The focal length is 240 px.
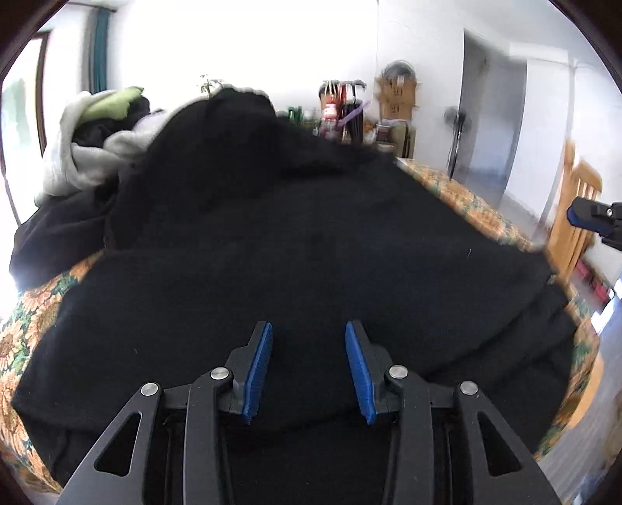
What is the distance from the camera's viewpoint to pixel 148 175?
19.7 centimetres

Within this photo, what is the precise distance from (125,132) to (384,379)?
14.70 inches

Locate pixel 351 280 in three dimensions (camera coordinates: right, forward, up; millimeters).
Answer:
(27, 151, -9)

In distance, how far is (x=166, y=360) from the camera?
10.0 centimetres

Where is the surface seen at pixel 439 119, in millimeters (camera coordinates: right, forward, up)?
(1613, 2199, 1806)

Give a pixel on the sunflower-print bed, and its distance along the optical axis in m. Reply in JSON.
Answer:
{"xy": [482, 217], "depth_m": 0.288}

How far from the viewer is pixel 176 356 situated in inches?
4.05

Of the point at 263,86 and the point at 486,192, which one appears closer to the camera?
the point at 263,86

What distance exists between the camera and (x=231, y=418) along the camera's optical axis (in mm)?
62

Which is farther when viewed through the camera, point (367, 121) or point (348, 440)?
point (367, 121)

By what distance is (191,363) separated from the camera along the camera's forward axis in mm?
102

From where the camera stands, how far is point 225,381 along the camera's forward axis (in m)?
0.070

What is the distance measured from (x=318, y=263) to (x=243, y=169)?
0.176m

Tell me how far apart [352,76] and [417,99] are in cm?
80.4

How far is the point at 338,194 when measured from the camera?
27.5 centimetres

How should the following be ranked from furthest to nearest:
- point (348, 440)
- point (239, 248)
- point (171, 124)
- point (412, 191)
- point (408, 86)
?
point (408, 86) → point (412, 191) → point (171, 124) → point (239, 248) → point (348, 440)

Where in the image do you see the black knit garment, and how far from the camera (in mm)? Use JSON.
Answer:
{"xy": [295, 248], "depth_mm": 181}

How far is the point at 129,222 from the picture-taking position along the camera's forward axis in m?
0.180

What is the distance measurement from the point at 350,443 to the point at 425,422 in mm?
48
